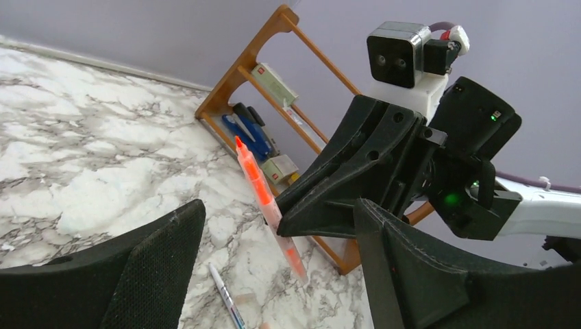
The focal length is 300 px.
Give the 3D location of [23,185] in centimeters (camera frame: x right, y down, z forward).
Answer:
(-27.9, 1.8, 30.3)

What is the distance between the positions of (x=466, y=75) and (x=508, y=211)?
52.0 centimetres

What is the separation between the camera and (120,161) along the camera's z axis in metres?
0.42

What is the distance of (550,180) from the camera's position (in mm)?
661

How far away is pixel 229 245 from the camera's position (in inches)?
18.28

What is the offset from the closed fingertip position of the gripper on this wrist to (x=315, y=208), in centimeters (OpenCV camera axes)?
(2.2, 0.7, 4.2)

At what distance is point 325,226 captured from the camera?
0.20 meters

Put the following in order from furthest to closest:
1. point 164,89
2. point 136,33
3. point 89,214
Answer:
point 164,89, point 136,33, point 89,214

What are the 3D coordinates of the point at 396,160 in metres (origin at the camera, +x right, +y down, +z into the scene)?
(0.073, -0.006, 0.211)

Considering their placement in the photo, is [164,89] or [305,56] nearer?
[164,89]

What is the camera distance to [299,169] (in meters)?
0.85

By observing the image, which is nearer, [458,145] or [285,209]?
[285,209]

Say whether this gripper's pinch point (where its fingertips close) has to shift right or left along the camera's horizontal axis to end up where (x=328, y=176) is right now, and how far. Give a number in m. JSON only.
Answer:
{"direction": "right", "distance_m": 0.032}

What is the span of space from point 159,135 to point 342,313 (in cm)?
47.4

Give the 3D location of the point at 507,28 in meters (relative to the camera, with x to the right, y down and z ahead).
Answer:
(0.483, -0.315, 0.663)

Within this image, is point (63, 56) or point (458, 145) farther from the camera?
point (63, 56)

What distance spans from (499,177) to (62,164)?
1.669 ft

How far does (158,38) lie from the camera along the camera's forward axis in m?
0.63

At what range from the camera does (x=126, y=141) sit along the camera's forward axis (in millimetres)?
459

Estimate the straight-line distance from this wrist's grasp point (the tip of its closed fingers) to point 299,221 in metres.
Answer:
0.04

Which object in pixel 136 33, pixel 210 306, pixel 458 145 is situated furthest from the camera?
pixel 136 33

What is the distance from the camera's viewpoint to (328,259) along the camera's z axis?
0.67m

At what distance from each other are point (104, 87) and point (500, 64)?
82.7 cm

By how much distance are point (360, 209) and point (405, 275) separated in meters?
0.05

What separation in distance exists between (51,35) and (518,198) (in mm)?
699

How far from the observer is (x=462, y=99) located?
0.26m

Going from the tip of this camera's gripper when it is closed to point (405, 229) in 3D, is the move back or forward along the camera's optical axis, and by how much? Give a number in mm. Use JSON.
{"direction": "back", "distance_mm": 48}
